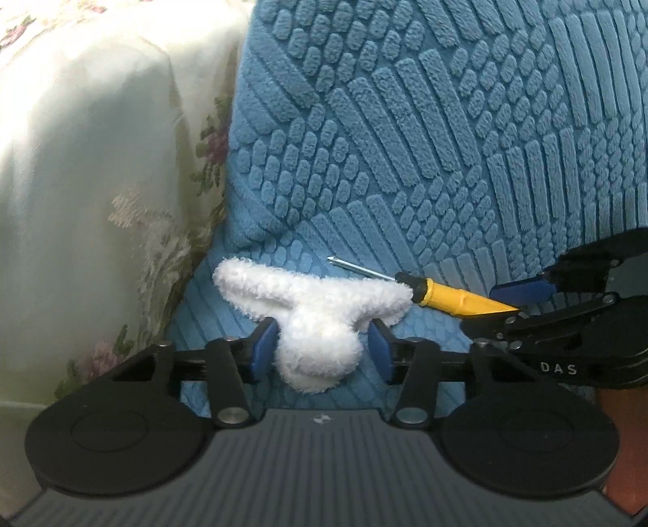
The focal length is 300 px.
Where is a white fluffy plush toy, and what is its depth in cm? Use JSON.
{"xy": [320, 315], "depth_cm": 13.5}
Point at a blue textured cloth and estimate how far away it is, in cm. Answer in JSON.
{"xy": [457, 143], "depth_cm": 12.9}
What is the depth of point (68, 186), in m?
0.067
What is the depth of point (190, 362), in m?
0.087
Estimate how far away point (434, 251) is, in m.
0.176
